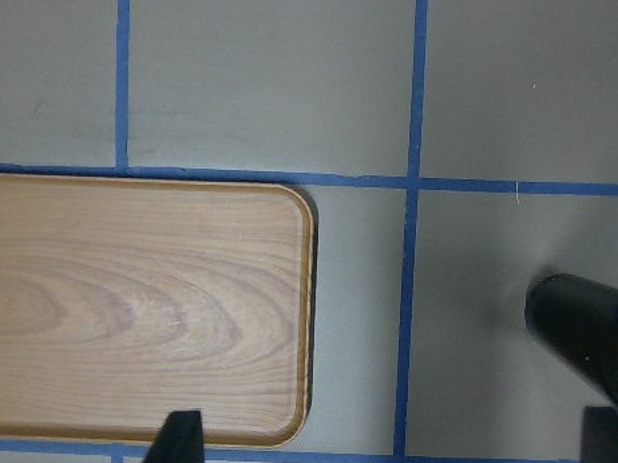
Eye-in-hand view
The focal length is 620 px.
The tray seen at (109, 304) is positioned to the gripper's left.
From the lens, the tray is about 0.521 m away.
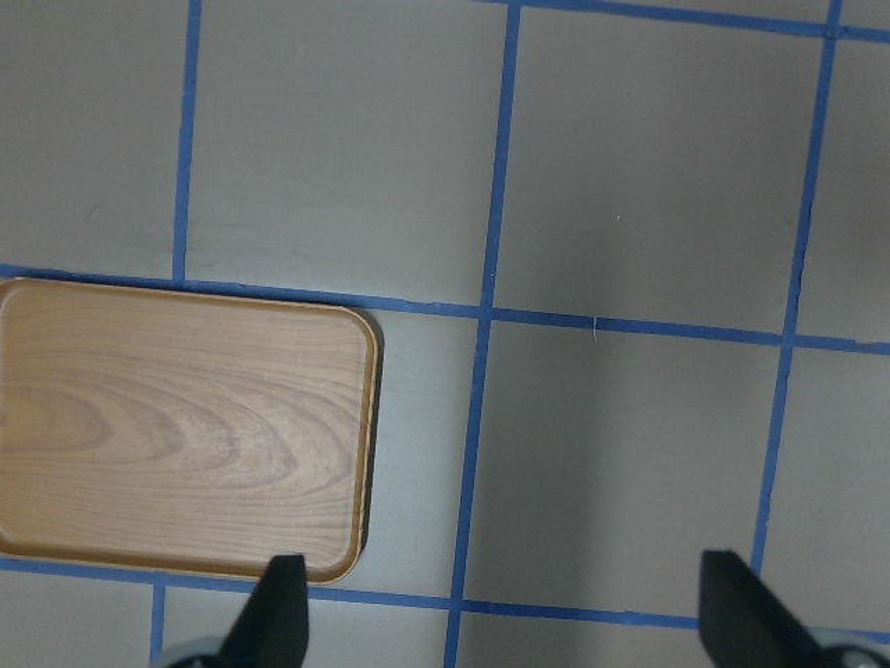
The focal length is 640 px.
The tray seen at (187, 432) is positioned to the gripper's left.
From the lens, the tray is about 0.512 m away.
